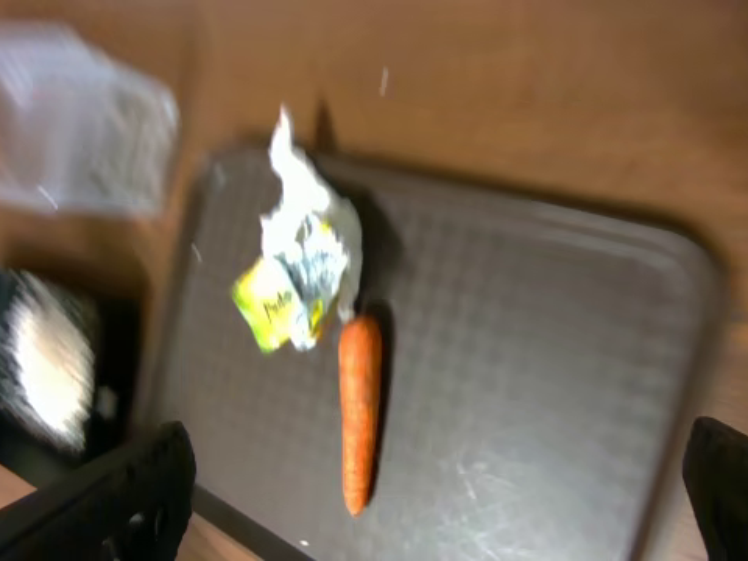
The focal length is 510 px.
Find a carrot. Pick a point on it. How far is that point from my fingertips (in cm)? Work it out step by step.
Where the fingertips would meet: at (426, 464), depth ≈ 9.5 cm
Carrot: at (360, 345), depth ≈ 33.0 cm
Forward = object depth - fingertip depth = 33.0 - 9.5 = 23.5 cm
Right of the fingertips ≈ -4.3 cm
Down from the fingertips ≈ 0.9 cm
Distance = √(forward² + right² + down²) = √(23.5² + (-4.3)² + 0.9²) = 23.9 cm
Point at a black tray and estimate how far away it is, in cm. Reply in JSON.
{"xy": [544, 303], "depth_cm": 30.7}
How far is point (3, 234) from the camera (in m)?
0.570
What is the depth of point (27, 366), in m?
0.533
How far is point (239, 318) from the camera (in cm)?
41.1
